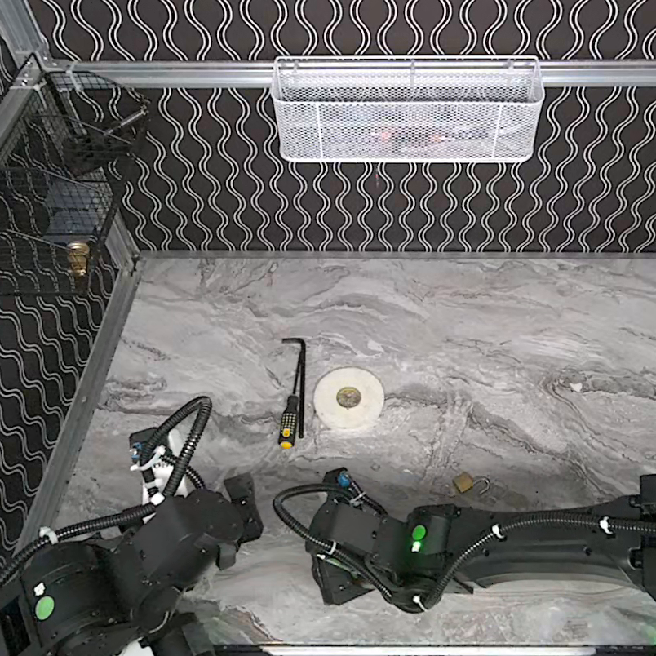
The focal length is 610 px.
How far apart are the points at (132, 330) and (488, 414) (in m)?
0.652
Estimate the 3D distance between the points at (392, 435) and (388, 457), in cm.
3.9
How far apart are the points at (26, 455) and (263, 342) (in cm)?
40.3
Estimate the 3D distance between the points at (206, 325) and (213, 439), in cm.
23.6
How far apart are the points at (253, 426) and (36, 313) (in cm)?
38.1
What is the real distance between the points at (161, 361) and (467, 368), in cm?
53.6
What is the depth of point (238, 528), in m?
0.523
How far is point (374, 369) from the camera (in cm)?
105.2
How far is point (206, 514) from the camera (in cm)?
50.5
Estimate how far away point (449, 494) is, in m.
0.911
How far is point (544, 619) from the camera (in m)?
0.811
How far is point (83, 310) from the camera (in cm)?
111.9
